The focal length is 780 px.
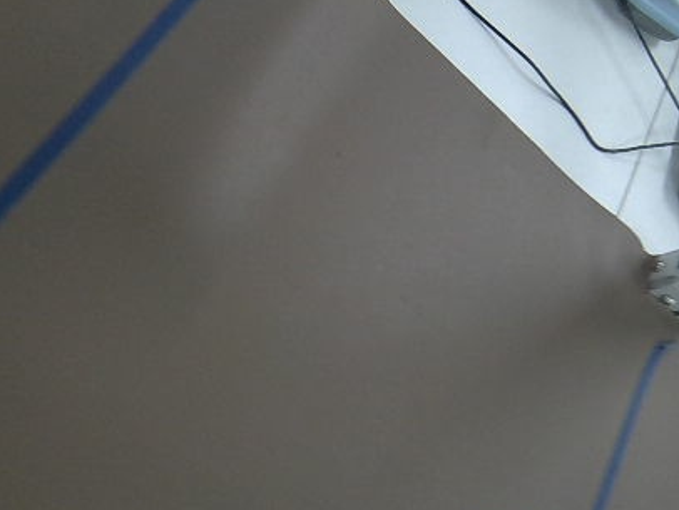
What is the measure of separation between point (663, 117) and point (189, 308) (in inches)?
24.06

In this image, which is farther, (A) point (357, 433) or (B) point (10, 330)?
(A) point (357, 433)

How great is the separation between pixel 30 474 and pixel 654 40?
76.0 centimetres

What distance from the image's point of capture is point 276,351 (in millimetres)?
403

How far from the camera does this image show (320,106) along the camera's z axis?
1.506 feet

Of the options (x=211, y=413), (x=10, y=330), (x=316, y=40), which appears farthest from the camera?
(x=316, y=40)

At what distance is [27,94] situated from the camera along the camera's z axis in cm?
37.3

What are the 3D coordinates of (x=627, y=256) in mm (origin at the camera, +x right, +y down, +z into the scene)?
(209, 1, 563)

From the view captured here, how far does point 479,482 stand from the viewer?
17.63 inches

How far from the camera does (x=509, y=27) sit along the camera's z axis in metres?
0.725

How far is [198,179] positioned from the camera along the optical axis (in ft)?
1.333

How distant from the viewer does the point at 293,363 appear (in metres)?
0.406

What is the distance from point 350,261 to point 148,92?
139mm

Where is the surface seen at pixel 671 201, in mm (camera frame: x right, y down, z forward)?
(334, -54, 785)

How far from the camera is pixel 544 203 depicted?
534mm

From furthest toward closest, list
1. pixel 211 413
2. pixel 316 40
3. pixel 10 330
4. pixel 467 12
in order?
pixel 467 12 → pixel 316 40 → pixel 211 413 → pixel 10 330

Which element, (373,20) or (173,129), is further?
(373,20)

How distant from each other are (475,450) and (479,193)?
16.4 centimetres

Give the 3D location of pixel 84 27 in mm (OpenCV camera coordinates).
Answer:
(-127, -112, 397)

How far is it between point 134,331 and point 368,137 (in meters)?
0.187

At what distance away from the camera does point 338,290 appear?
0.432 metres

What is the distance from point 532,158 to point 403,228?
0.424 feet

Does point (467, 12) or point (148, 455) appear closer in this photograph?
point (148, 455)
